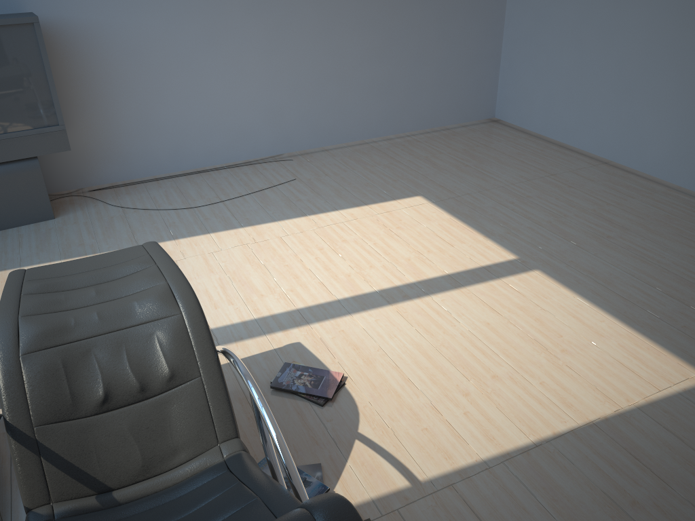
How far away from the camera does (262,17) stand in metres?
5.18

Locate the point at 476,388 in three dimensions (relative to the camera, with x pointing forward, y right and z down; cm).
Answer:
(287, 61, 61)

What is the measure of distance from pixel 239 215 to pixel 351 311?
1.61 metres

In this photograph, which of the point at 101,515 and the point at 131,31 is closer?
the point at 101,515

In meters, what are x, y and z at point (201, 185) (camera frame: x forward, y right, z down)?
(5.23, -1.27, -0.65)

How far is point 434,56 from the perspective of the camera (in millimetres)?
6100

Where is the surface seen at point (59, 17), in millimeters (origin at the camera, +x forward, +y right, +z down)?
(4515, -2161, -1825)

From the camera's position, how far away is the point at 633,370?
9.71ft

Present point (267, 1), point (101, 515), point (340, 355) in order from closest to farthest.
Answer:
point (101, 515) < point (340, 355) < point (267, 1)

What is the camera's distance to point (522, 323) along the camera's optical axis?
3325 mm

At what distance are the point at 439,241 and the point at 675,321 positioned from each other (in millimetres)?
1542

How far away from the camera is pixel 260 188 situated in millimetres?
5137

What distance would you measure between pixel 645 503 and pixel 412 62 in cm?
475

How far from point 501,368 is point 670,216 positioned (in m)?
2.40

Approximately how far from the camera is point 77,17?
180 inches

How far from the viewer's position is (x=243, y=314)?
346 centimetres

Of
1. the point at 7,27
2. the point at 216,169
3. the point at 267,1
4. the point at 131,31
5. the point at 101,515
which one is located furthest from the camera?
the point at 216,169

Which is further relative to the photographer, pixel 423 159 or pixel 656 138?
pixel 423 159

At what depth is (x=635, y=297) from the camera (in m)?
3.54

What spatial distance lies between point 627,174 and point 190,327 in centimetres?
442

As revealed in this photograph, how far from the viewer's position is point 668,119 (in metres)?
4.87

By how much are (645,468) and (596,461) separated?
0.19 meters
